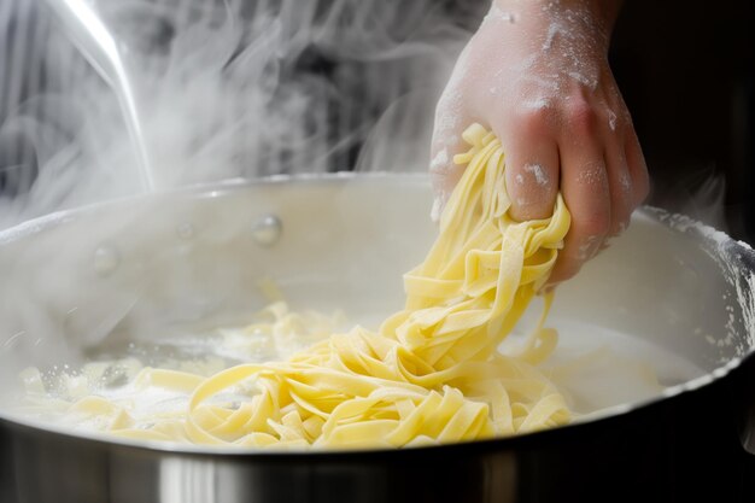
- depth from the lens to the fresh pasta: 28.8 inches
